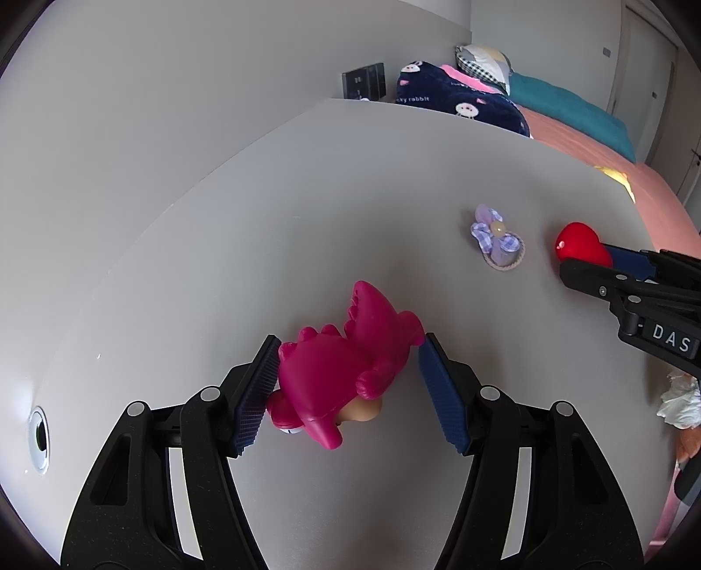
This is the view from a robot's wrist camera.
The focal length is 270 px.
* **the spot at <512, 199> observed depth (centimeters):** 19.1
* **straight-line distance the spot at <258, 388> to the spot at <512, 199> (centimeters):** 22.3
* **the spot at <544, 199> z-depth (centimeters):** 19.2
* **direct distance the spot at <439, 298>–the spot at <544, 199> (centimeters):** 16.1
